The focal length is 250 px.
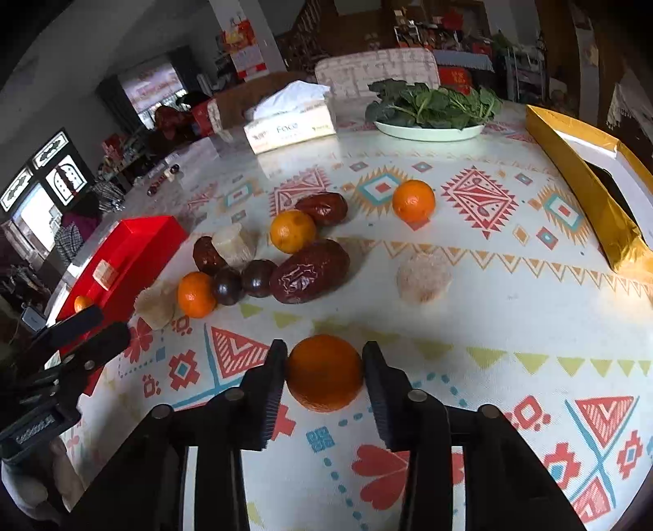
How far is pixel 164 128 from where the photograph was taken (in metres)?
2.472

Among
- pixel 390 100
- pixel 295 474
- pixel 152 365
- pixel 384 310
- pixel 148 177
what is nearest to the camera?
pixel 295 474

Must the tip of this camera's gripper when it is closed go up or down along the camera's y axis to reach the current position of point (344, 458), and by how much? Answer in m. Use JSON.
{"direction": "down", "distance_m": 0.049}

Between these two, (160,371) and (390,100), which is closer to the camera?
(160,371)

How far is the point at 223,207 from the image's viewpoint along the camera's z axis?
288 mm

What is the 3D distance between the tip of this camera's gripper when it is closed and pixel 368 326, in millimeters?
30

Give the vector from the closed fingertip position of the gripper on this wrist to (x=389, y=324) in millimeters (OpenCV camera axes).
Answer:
(37, -12, 8)

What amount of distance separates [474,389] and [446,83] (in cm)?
107.4

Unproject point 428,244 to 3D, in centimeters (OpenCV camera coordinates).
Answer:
(7.4, -2.7, 16.4)

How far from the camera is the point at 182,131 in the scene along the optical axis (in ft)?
8.928

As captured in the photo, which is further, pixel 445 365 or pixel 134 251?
pixel 134 251

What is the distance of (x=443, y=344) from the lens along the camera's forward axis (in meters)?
0.120

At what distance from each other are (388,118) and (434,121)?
0.219ft

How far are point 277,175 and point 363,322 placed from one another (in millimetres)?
238

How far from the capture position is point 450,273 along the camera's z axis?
0.476 ft

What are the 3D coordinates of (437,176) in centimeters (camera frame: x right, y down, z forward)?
(11.1, -10.2, 21.0)

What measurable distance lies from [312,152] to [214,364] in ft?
0.966

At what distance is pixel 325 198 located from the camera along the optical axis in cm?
18.2

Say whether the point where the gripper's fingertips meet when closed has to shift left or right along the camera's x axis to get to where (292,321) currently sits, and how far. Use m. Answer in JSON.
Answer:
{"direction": "left", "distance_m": 0.021}

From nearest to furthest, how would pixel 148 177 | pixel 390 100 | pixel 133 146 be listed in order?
1. pixel 390 100
2. pixel 148 177
3. pixel 133 146

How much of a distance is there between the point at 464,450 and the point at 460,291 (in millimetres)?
98

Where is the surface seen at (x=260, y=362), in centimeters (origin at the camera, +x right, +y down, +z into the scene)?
(-3.8, 4.9, 14.5)

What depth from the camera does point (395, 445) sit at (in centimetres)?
6.2

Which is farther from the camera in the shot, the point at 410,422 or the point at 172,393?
the point at 172,393

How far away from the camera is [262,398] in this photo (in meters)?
0.079

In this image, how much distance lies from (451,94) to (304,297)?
0.998 feet

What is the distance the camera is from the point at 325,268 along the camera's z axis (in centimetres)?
14.3
